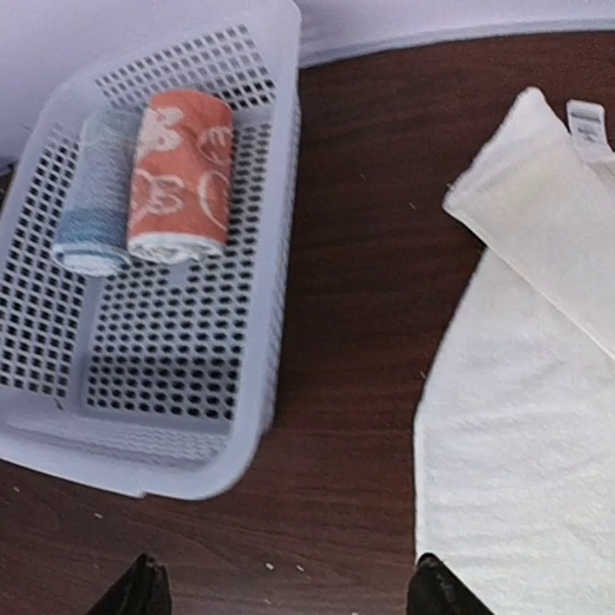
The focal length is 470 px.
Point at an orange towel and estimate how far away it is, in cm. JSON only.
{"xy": [180, 186], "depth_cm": 33.4}
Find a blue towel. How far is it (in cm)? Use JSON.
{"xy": [92, 234], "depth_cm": 35.1}
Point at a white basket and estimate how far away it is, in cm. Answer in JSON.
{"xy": [128, 384], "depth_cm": 36.9}
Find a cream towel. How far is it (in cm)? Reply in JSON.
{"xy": [565, 435], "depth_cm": 23.7}
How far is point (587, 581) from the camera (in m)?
0.205
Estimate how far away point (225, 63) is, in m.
0.349
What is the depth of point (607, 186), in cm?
24.8
